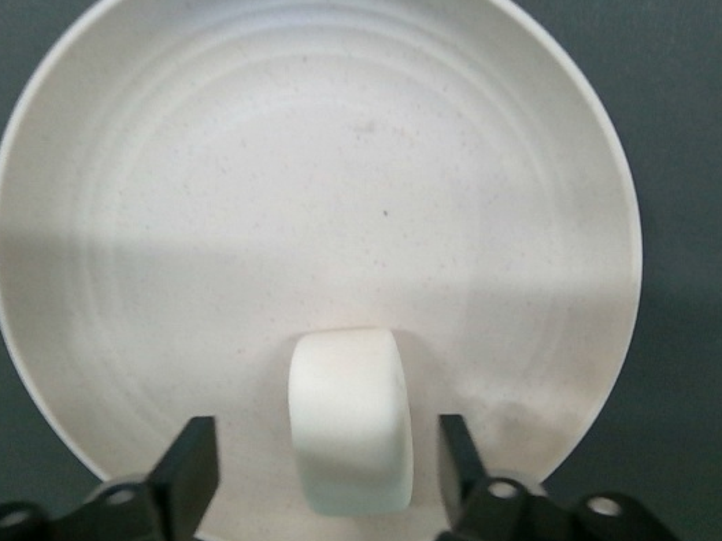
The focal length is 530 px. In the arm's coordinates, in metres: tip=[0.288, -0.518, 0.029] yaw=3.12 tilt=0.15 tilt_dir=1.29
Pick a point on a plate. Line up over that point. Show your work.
Plate: pixel (295, 134)
Spot straight below the gripper: (328, 461)
Offset right in the picture ≈ -0.011 m
Offset up in the picture ≈ 0.098 m
Picture right, in the arm's axes = (cos(yaw), sin(yaw)) = (cos(3.12), sin(3.12)) = (-1.000, 0.022)
Picture up, in the arm's axes = (-sin(yaw), cos(yaw)) = (-0.022, -1.000)
Move = offset right × picture right + offset up × picture up = -0.011 × (-1.000, 0.022) + 0.098 × (-0.022, -1.000) = (0.009, -0.098) m
Goal = tip + move = (0.288, -0.518) + (0.009, -0.098) = (0.297, -0.616) m
Distance to move = √(0.009² + (-0.098)²) = 0.098 m
Lined up before moving (within 0.02 m)? 0.098 ≥ 0.02, so no
